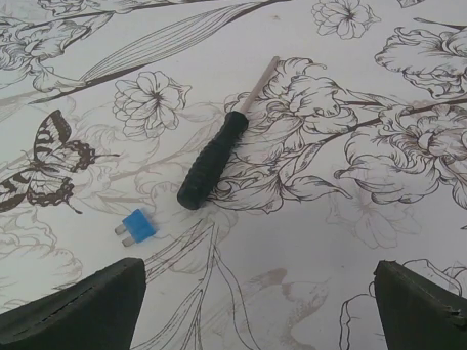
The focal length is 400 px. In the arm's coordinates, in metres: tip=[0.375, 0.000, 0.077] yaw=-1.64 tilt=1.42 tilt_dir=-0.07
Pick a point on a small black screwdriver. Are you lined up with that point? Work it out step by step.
Small black screwdriver: at (206, 171)
Where the gripper would land if lowered vertically: (253, 325)
Error right in the picture: about -0.029 m
Error up in the picture: about 0.085 m
Picture right, in the arm's axes = (cos(yaw), sin(yaw)) = (cos(-1.64), sin(-1.64)) = (-0.069, -0.998)
Picture up, in the arm's axes = (-sin(yaw), cos(yaw)) = (0.998, -0.069)
Move = error right * picture right + error up * picture up = -0.029 * (-0.069, -0.998) + 0.085 * (0.998, -0.069) = (0.087, 0.023) m
Goal = tip + move = (0.375, 0.000) + (0.087, 0.023) = (0.462, 0.023) m
Distance to move = sqrt(0.087^2 + 0.023^2) = 0.090 m
Lined up (within 0.02 m)? 0.090 >= 0.02, so no
